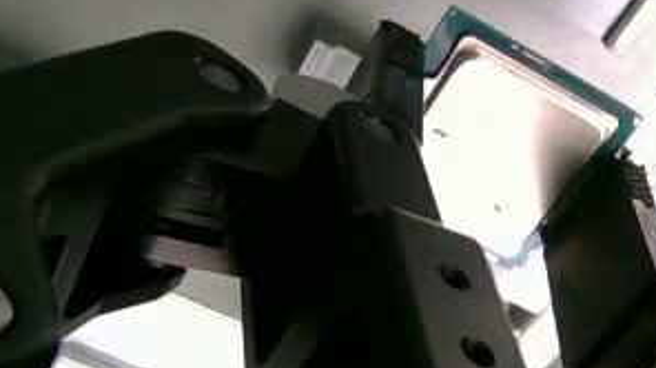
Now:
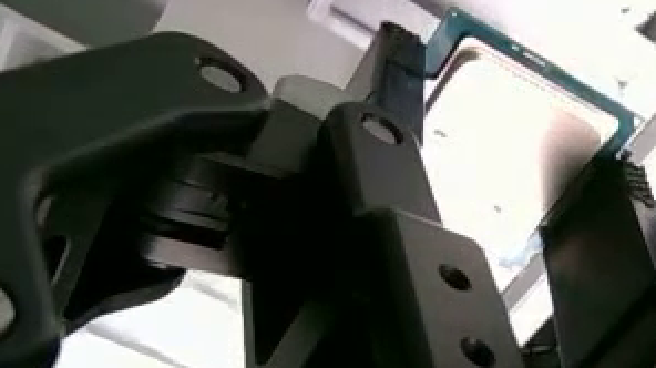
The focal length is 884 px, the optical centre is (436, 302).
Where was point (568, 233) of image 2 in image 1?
on the gripper
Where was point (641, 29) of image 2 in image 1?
out of view
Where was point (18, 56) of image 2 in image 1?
out of view
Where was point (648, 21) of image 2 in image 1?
out of view
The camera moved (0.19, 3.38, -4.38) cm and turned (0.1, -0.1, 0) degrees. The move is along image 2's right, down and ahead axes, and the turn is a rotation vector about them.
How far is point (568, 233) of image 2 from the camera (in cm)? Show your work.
Match in image 1: it moves with the camera, so can't triangulate
Depth by eye ≈ 15.9 cm
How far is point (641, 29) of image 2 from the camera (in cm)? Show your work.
Match in image 1: out of view, so can't triangulate
Depth by eye ≈ 26.2 cm
